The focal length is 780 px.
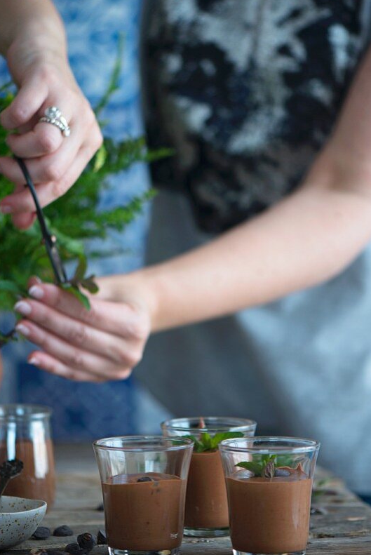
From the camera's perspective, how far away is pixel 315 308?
145 centimetres

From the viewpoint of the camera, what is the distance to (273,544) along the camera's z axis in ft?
2.37

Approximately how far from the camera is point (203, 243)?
1.54 m

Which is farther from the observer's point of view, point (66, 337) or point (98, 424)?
point (98, 424)

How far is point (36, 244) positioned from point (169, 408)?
0.62m

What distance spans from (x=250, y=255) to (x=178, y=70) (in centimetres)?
44

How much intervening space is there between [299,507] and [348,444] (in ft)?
2.33

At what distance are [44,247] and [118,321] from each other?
176 millimetres

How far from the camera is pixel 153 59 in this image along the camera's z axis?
4.82 feet

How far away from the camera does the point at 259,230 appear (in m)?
1.20

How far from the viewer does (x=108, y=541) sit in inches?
29.7

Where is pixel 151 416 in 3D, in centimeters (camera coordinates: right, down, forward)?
(-13, 54, 303)

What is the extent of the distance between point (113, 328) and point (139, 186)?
2.07m

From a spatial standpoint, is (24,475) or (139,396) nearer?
(24,475)

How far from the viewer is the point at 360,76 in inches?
50.5

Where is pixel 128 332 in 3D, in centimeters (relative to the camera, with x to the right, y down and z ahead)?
(-8, 7, 104)

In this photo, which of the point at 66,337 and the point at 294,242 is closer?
the point at 66,337

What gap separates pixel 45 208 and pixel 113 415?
6.44 ft

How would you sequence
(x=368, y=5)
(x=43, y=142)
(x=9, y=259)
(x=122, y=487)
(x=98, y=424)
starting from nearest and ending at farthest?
(x=122, y=487)
(x=43, y=142)
(x=9, y=259)
(x=368, y=5)
(x=98, y=424)

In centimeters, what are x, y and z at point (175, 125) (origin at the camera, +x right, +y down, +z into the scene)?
(-2, -28, 145)

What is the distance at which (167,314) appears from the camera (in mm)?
1138

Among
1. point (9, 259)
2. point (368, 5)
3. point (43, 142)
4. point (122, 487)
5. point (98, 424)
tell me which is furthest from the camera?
point (98, 424)

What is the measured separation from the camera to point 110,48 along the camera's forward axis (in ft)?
9.87
